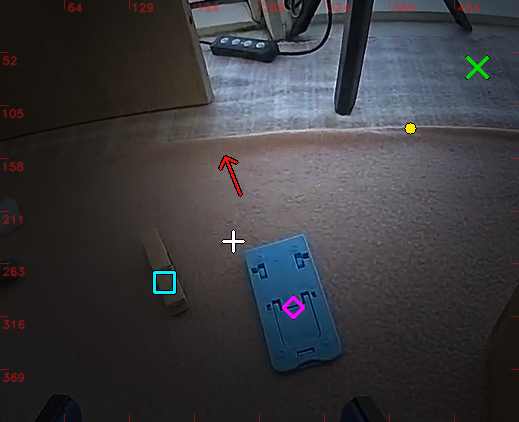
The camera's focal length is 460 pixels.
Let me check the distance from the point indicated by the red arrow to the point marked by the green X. Straight-line distance, the point indicated by the red arrow to the point marked by the green X: 23.7 cm.
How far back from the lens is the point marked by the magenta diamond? From the lens, the point marked by the magenta diamond is about 23.4 cm away.
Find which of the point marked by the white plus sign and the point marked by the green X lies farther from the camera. Of the point marked by the white plus sign and the point marked by the green X, the more remote from the camera is the point marked by the green X.
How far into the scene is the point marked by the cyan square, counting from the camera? Relative to the camera, the point marked by the cyan square sits at a depth of 25.2 cm.
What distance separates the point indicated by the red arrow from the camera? The camera sees the point indicated by the red arrow at a depth of 32.8 cm.
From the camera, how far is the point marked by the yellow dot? As far as I can tell, the point marked by the yellow dot is 30.9 cm from the camera.
